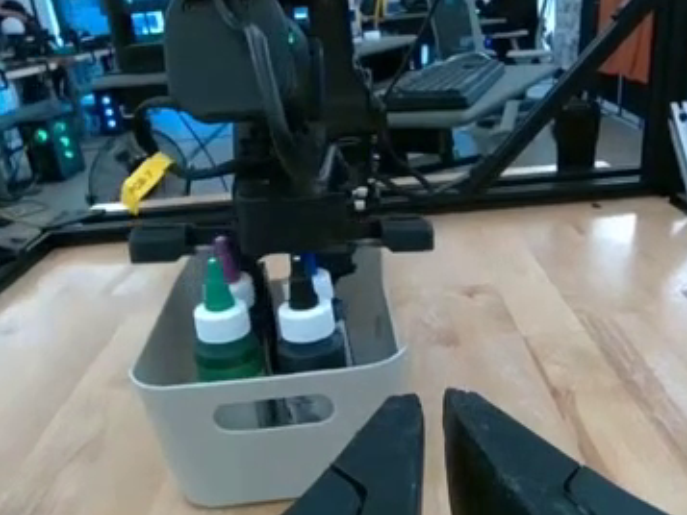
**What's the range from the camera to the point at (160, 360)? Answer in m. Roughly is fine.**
about 0.32 m

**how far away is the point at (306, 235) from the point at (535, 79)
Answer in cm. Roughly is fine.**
about 113 cm

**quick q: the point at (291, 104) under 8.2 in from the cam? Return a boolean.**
false

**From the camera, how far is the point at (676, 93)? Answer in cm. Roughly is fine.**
about 69 cm

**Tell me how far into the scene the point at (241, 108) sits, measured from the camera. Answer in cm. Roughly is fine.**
about 30 cm

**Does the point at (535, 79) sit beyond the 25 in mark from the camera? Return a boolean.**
true

